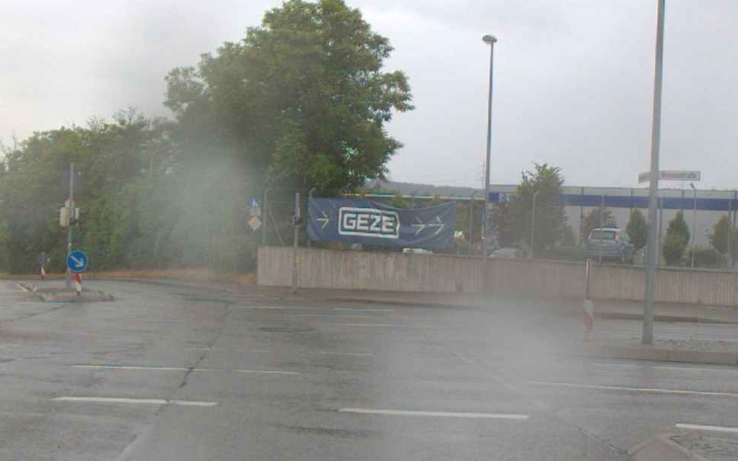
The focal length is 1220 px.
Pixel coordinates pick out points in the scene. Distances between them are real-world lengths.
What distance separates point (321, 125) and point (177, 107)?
70.5 feet

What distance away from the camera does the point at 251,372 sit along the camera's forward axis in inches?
591

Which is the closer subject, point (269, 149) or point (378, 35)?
point (378, 35)

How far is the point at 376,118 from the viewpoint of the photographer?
51.4 metres

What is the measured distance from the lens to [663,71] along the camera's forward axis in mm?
19847

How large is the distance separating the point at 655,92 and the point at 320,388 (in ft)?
28.9

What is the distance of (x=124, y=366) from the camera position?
15887mm

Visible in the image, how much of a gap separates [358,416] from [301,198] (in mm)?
38643

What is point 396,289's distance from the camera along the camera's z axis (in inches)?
1664

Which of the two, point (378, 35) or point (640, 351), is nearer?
point (640, 351)

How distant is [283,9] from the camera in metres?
48.0

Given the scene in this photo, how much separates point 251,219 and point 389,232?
278 inches

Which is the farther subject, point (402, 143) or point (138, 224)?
point (138, 224)

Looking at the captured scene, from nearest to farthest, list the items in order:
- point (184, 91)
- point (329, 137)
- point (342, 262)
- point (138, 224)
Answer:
point (342, 262), point (329, 137), point (184, 91), point (138, 224)

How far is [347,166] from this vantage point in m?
50.0

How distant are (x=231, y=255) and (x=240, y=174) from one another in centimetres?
505

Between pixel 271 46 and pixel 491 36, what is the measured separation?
43.0 ft

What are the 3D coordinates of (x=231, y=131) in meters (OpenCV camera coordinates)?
(-5.78, -3.97, 51.38)

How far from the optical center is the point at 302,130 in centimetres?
4878

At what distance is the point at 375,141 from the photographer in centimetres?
4930

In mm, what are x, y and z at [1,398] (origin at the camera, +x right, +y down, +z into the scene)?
(-3713, 1623, 12393)

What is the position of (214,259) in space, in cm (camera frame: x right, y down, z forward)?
(-763, 137, 6024)

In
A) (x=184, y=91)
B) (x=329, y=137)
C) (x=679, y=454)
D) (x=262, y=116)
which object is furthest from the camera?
(x=184, y=91)
